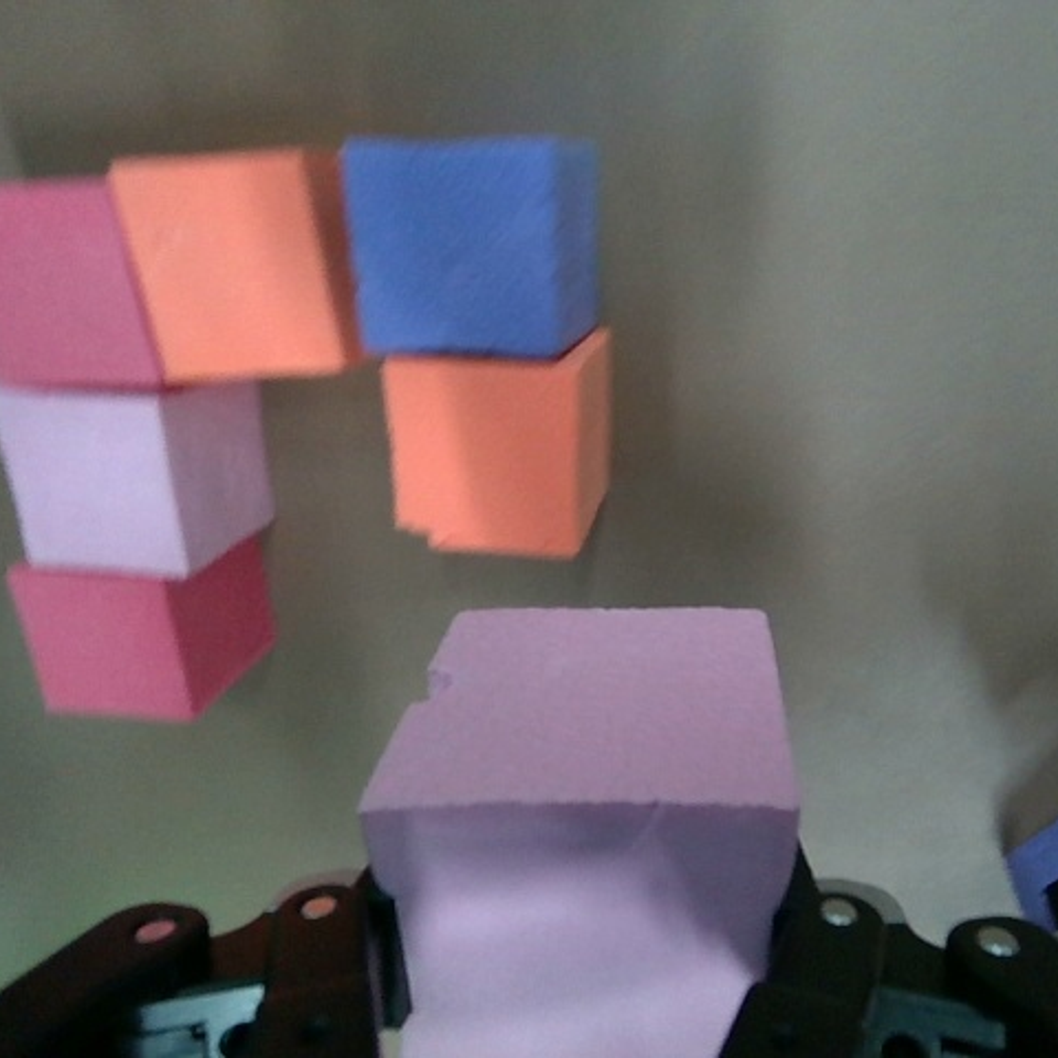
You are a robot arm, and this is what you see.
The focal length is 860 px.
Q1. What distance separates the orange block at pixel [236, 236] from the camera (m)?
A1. about 0.248 meters

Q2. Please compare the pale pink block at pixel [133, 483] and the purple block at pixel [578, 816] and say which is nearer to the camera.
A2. the purple block

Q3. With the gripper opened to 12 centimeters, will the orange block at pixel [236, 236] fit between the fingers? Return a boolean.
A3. true

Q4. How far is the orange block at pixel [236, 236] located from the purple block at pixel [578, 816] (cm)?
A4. about 21.5 centimeters

